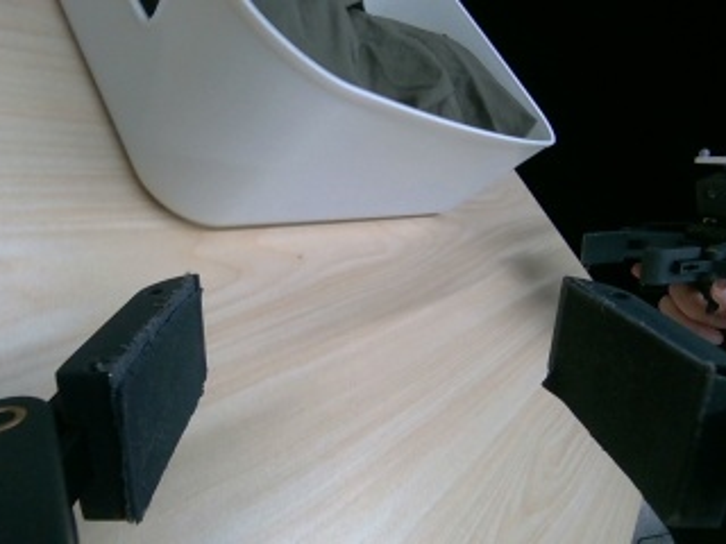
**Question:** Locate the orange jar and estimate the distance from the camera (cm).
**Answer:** I'd need a view that shows the orange jar, and this one doesn't.

